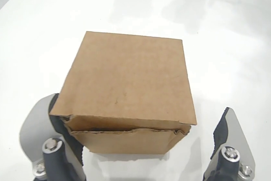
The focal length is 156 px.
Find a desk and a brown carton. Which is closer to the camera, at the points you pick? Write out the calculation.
Desk: pixel (232, 24), depth ≈ 26.7 cm
Brown carton: pixel (125, 86), depth ≈ 9.6 cm
Comparison: 9.6 < 26.7
Closer to the camera: brown carton
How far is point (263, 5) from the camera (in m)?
0.301
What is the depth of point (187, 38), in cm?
24.5
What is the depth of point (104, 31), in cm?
24.5
